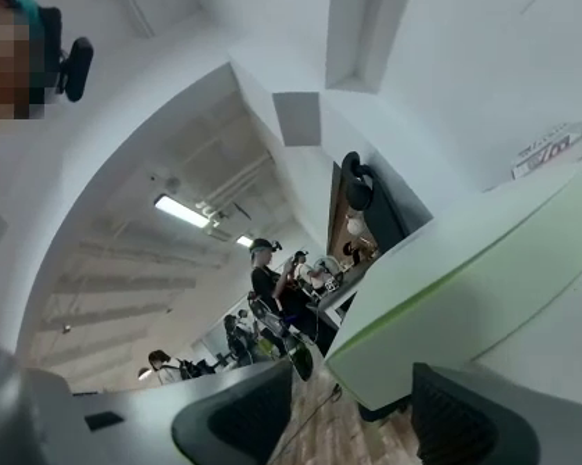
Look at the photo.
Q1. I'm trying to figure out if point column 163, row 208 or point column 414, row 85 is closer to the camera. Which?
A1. Point column 414, row 85.

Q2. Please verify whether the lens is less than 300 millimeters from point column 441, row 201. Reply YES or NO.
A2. NO.

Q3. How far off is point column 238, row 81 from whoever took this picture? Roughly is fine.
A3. 1199 millimeters.

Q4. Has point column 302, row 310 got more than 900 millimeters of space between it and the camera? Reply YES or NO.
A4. YES.

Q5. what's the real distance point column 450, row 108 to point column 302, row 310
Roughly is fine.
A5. 1552 millimeters.

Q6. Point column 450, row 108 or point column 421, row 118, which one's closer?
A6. Point column 450, row 108.

